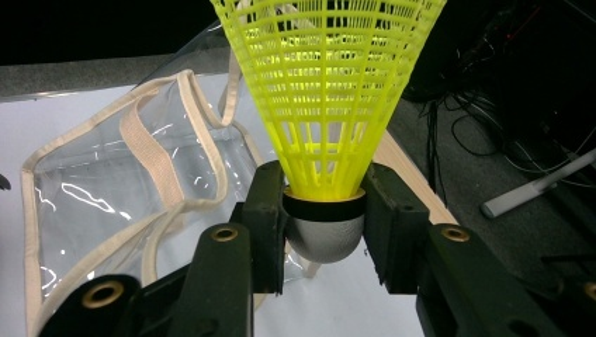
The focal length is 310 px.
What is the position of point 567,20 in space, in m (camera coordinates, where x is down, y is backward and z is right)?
(-0.622, -1.280, 1.134)

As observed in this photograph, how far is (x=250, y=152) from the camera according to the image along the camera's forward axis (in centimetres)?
39.9

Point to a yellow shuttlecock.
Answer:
(325, 106)

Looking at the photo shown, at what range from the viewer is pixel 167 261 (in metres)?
0.31

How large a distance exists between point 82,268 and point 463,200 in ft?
4.47

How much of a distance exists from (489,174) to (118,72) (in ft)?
5.58

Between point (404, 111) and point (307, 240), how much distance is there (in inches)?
60.72

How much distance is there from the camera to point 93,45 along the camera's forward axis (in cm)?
122.9

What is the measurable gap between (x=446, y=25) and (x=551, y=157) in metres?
0.84

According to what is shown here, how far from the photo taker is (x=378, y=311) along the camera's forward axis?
32.6cm

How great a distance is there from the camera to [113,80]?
1.26m

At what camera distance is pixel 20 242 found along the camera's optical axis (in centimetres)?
28.9

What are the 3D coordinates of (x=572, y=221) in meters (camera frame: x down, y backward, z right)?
(0.234, -1.336, 1.212)

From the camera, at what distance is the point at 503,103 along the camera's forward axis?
5.242 feet

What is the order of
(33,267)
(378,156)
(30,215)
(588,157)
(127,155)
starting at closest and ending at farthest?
(33,267) < (30,215) < (127,155) < (378,156) < (588,157)

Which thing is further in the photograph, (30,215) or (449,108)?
(449,108)

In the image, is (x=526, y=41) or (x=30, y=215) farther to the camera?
(x=526, y=41)

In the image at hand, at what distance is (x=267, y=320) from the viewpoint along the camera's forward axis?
11.74 inches
